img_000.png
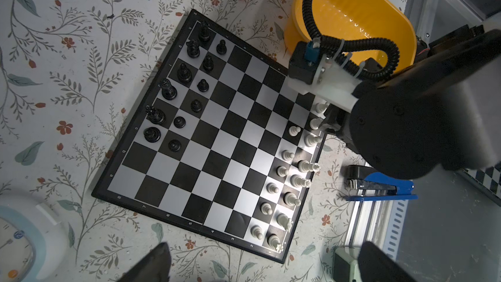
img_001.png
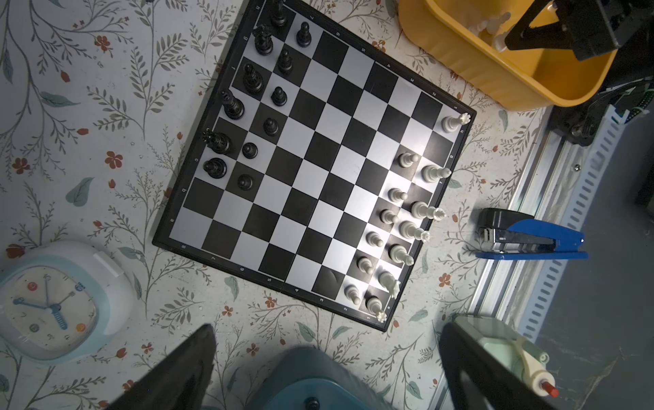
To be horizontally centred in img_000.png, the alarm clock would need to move right.
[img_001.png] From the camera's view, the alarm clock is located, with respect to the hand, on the left.
